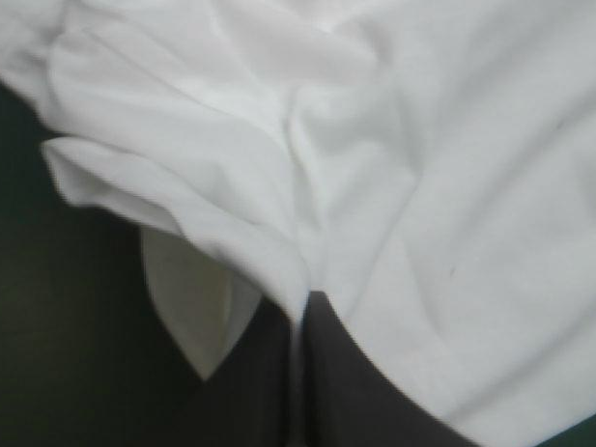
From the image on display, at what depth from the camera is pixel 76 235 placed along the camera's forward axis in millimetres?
187

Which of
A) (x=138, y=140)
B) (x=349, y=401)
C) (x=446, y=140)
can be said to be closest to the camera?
(x=349, y=401)

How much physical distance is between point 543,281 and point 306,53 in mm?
147

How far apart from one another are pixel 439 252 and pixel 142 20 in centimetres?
15.2

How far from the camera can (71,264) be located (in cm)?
18.8

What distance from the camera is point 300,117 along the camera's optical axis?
18.8 cm

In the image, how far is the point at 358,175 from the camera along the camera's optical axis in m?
0.197

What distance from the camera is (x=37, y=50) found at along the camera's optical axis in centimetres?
17.1

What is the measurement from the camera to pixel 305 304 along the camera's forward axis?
108 mm

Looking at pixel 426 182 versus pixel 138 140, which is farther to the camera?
pixel 426 182

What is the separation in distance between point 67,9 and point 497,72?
6.76 inches

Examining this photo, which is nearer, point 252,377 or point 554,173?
point 252,377

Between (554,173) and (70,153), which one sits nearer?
(70,153)

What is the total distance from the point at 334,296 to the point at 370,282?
19mm

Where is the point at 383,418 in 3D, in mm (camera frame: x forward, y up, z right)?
(68, -27, 12)

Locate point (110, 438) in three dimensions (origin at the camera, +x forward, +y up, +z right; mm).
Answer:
(202, -89, -77)

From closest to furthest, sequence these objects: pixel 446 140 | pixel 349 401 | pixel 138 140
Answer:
pixel 349 401, pixel 138 140, pixel 446 140

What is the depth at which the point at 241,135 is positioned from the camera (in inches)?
7.06

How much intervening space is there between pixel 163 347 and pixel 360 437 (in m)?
0.153

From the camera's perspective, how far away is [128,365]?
0.199 m

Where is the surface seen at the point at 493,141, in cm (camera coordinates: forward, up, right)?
(20.5, 3.5, 8.3)

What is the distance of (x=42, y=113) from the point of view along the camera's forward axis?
0.174 meters

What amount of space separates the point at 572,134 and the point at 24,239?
0.232m
